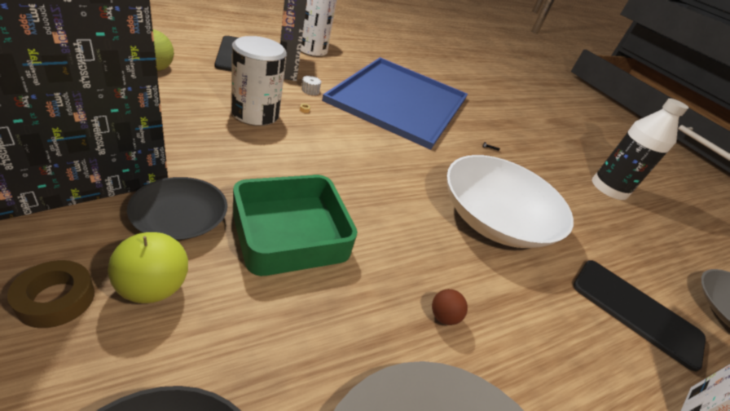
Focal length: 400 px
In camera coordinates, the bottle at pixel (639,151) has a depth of 65.2 cm.
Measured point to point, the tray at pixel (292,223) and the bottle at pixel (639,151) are 57.0 cm apart.
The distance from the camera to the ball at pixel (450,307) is 40.0 cm.
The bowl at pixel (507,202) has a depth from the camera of 61.0 cm.
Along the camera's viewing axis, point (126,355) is 32.6 cm out.
